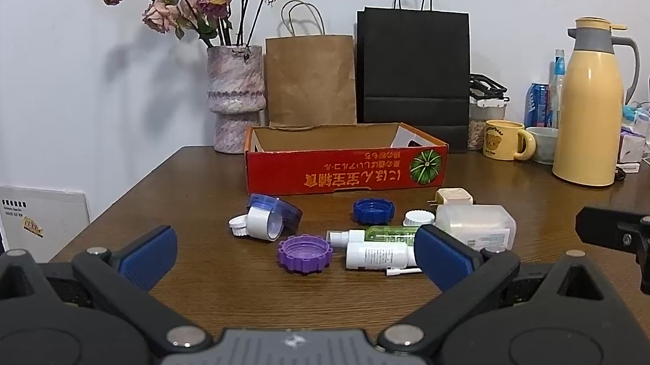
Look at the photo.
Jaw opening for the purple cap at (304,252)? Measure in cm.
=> About 5.3 centimeters
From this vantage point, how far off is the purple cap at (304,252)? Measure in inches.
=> About 14.0 inches
